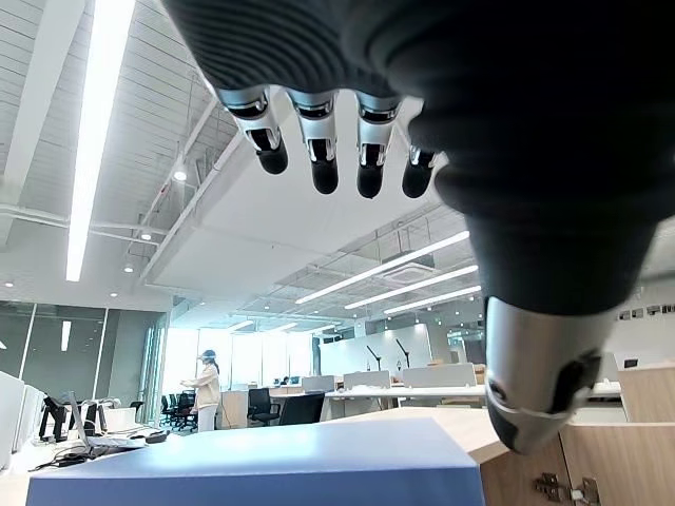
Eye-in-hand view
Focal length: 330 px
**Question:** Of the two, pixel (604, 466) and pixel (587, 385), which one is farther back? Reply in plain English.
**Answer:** Pixel (604, 466) lies farther out.

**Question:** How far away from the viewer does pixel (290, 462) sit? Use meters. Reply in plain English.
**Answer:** Looks like 0.136m.

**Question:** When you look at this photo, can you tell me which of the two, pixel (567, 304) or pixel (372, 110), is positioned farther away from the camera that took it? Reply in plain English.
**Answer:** Pixel (372, 110), by depth.

